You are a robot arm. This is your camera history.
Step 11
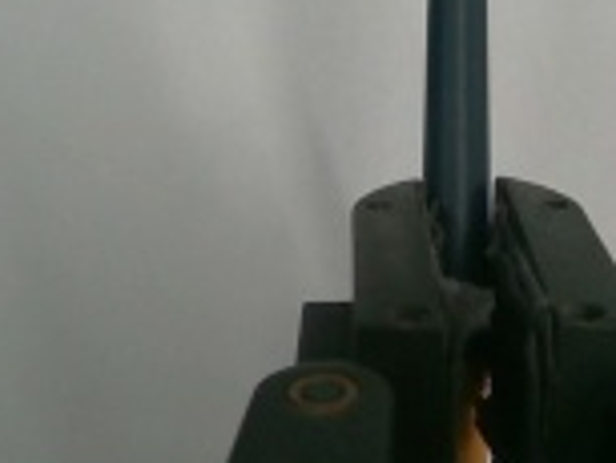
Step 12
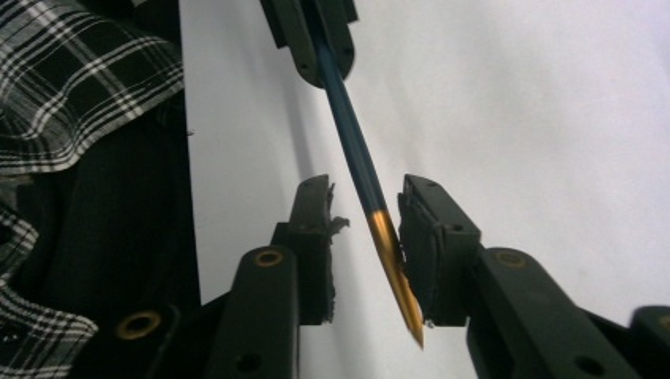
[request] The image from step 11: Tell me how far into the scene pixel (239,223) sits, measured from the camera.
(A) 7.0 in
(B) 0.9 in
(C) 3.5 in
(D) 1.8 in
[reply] (A)
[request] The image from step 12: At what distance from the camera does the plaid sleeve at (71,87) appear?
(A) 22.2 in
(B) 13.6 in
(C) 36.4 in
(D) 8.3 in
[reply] (D)
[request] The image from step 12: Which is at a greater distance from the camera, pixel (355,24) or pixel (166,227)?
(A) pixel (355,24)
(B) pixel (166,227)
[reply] (B)
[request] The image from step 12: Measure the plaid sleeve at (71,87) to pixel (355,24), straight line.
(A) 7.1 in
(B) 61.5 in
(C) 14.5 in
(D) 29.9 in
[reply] (A)
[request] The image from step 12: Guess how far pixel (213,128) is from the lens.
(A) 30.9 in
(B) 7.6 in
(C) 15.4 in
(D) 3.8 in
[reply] (B)
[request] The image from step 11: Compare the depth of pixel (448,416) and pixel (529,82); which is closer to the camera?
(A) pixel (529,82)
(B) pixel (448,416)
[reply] (B)
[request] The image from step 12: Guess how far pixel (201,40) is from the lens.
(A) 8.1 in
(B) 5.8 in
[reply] (A)
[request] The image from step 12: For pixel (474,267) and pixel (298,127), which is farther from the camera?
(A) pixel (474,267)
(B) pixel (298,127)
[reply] (B)
